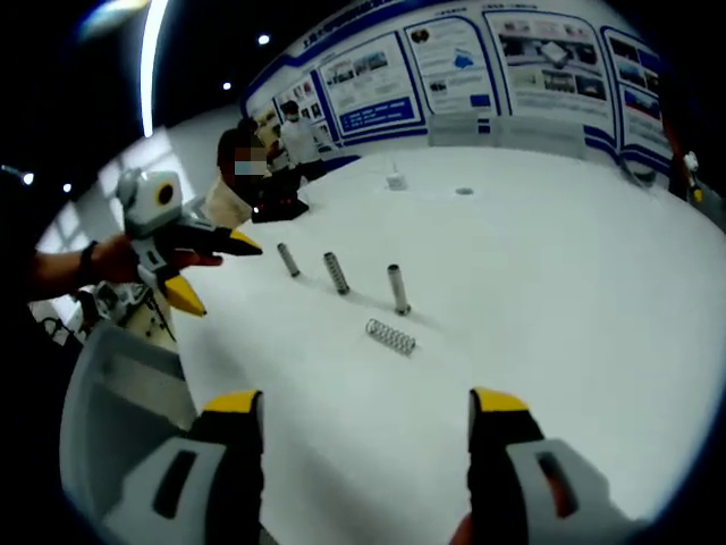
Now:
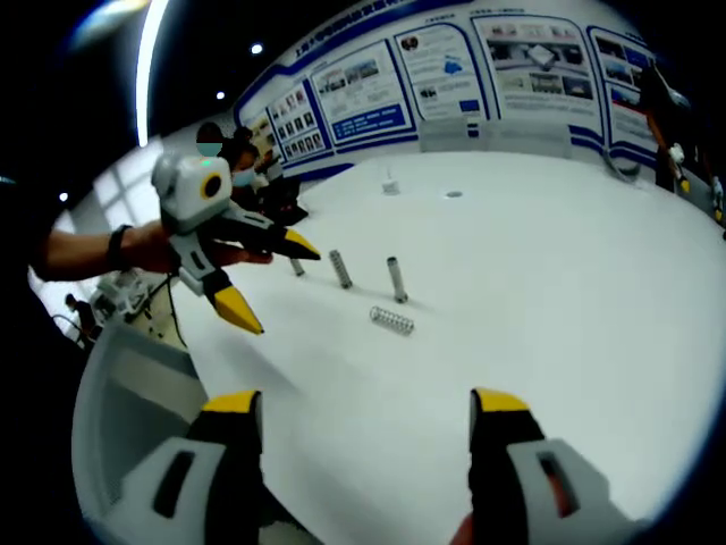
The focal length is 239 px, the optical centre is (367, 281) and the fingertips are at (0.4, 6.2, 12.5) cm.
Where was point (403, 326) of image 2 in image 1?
[403, 344]
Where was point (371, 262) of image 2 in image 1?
[371, 266]
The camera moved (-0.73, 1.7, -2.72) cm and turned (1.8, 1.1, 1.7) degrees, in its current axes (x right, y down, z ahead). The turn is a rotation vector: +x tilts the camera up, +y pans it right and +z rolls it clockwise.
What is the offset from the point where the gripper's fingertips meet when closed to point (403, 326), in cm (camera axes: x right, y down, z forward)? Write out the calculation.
Match in image 1: (403, 344)
Lens distortion: small
Without the rotation = (403, 344) rotated by (-1.8, -1.1, -1.7) degrees = (401, 351)
Parallax in y = 351 - 326 = 25 px
Pixels from centre = 351 - 281 = 70 px
Depth = (focal length * move down - pixels from centre * move ahead) / parallax = (239 * 1.7 - 70 * (-2.72)) / 25 = (406.3 - (-190.4)) / 25 = 596.7 / 25 = 23.9 cm
Right of the camera: about 3.7 cm
Down from the camera: about 4.6 cm
From the fingertips = (right, down, depth) - fingertips = (3.7, 4.6, 23.9) - (0.4, 6.2, 12.5) = (3.3, -1.6, 11.4) cm
Would the fingertips close on that exact spot? no
